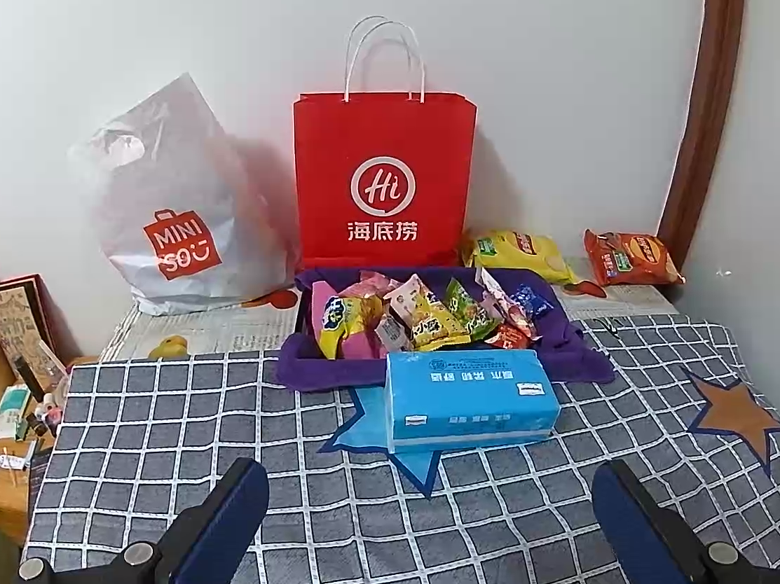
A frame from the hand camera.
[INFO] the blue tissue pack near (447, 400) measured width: 9 cm
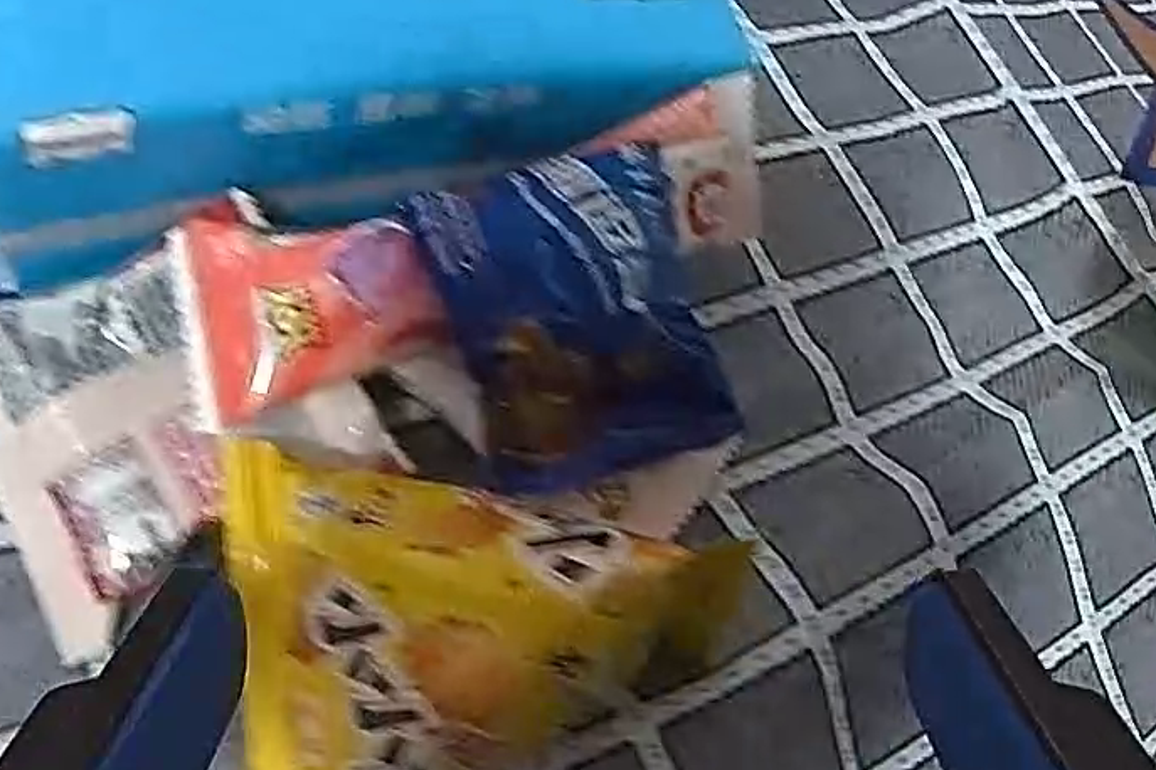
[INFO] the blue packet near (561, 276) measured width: 4 cm
